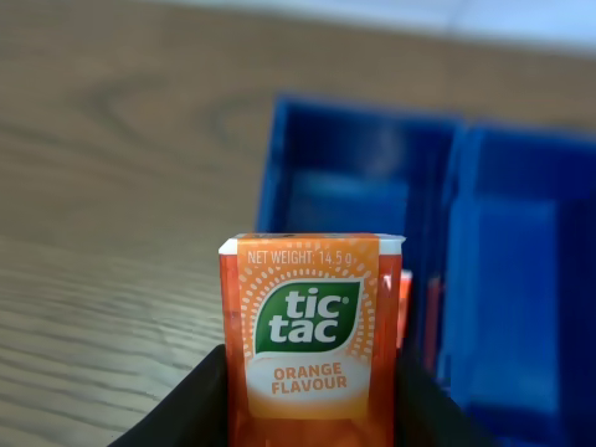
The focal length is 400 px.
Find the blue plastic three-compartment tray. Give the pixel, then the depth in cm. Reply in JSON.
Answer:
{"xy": [537, 273], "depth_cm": 26.2}

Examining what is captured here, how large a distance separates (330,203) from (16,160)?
0.224 meters

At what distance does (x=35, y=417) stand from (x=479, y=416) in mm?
266

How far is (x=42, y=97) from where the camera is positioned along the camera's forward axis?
29.8 centimetres

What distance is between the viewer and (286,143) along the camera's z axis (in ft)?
0.690

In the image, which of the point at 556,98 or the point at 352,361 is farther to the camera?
the point at 556,98

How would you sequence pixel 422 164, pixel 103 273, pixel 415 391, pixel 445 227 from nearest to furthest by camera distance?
pixel 415 391
pixel 445 227
pixel 422 164
pixel 103 273

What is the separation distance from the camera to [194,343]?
0.831ft

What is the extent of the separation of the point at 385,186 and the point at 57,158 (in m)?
0.231

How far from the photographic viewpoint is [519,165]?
0.743ft

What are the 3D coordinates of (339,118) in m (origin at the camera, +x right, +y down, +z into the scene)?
(0.022, -0.055, 0.210)

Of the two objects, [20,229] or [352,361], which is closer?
[352,361]

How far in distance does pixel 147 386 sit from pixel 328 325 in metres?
0.213

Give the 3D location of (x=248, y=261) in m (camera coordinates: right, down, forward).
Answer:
(-0.009, 0.007, 0.074)

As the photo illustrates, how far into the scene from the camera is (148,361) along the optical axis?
0.820 feet

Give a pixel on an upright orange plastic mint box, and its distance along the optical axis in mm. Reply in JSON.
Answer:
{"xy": [311, 324], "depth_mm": 75}

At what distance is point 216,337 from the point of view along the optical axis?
254 millimetres

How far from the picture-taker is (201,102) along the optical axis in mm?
298

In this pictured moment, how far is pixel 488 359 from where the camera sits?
24.7 cm
